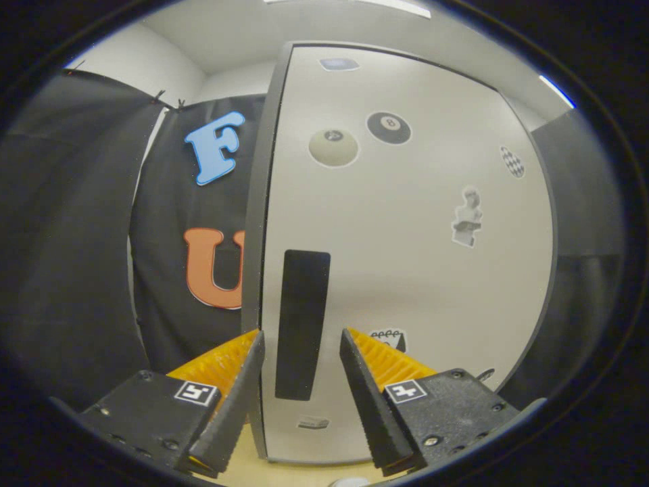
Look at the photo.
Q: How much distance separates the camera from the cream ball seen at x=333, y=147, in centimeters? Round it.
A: approx. 17 cm
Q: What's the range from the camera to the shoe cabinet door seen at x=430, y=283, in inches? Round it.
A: approx. 6 in
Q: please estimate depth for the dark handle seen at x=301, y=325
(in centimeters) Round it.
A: approx. 16 cm
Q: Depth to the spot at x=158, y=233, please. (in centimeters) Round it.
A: approx. 66 cm
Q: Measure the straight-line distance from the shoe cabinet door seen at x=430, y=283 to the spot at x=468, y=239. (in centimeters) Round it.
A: approx. 6 cm
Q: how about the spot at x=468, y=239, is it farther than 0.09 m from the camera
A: yes
